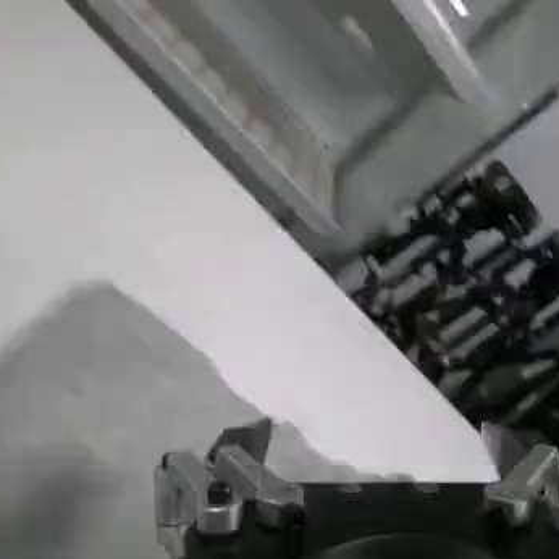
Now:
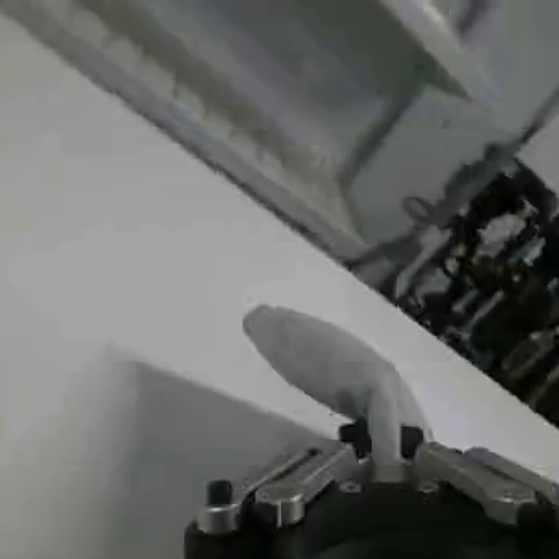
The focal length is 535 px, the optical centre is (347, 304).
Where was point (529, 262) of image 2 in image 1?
[515, 286]
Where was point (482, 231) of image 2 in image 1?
[466, 241]
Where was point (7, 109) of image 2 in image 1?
out of view
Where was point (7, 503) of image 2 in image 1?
out of view
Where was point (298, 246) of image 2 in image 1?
[221, 179]
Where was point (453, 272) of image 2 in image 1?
[428, 275]
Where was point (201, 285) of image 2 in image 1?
[66, 156]
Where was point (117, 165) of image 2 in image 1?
[27, 43]
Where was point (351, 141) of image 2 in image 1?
[355, 135]
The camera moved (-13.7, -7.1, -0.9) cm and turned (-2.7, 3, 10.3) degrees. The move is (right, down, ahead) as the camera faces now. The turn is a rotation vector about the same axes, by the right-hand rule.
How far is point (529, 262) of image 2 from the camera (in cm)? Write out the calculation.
In image 1: (515, 286)
Lens distortion: small
Without the rotation = (515, 286) rotated by (2.7, -3, -10.3) degrees = (477, 234)
Disparity in x = 477 - 529 = -52 px
Pixels from centre = 477 - 347 = 130 px
Depth = (focal length * move right - pixels from centre * move ahead) / disparity = (535 * (-13.7) - 130 * (-0.9)) / (-52) = (-7329.5 - (-117)) / (-52) = -7212.5 / (-52) = 138.7 cm
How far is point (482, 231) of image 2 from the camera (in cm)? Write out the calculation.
In image 1: (466, 241)
Lens distortion: small
Without the rotation = (466, 241) rotated by (2.7, -3, -10.3) degrees = (422, 198)
Disparity in x = 422 - 482 = -60 px
Pixels from centre = 422 - 347 = 75 px
Depth = (focal length * move right - pixels from centre * move ahead) / disparity = (535 * (-13.7) - 75 * (-0.9)) / (-60) = (-7329.5 - (-67.5)) / (-60) = -7262 / (-60) = 121.0 cm
